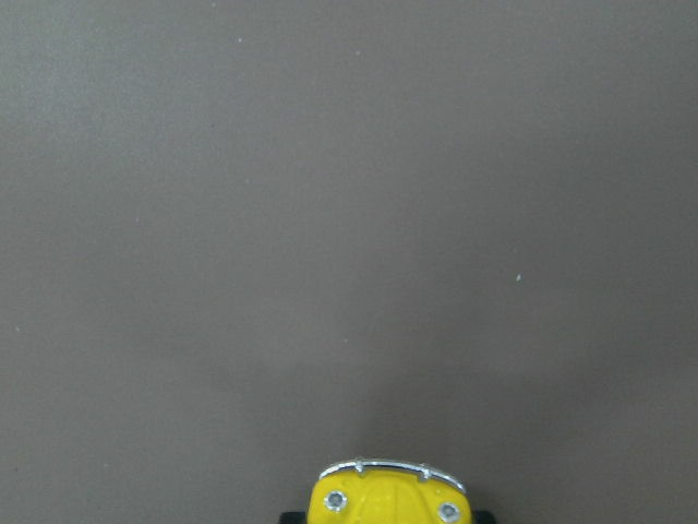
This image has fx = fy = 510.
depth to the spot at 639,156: 7.0 in
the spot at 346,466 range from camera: 6.1 in
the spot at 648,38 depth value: 7.1 in
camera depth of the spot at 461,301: 7.0 in
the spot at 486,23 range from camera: 7.2 in
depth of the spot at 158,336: 7.1 in
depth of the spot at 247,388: 7.0 in
